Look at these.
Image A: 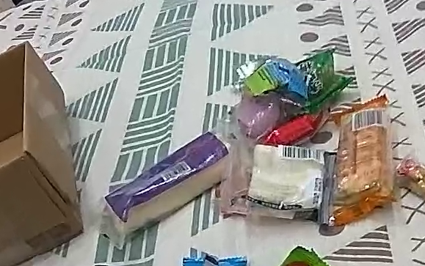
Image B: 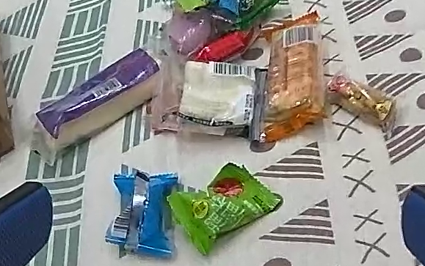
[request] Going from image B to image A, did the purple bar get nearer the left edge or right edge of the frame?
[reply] right edge
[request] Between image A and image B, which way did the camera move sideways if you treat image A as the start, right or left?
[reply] right
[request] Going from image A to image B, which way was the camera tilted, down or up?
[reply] down
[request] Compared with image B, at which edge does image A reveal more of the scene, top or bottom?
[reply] top
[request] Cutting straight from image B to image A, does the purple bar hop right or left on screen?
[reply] right
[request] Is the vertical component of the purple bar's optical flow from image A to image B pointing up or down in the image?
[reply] up
